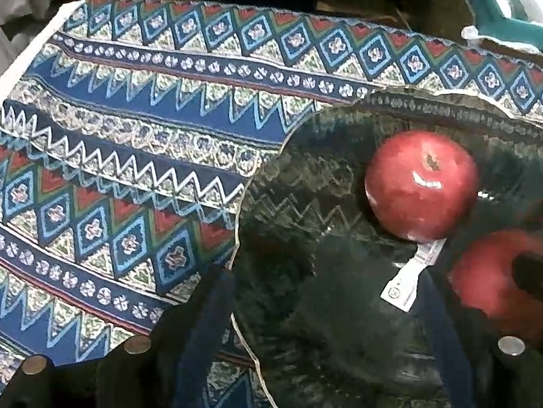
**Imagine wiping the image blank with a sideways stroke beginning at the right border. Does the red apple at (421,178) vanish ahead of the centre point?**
yes

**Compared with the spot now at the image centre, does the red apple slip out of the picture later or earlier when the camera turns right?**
later

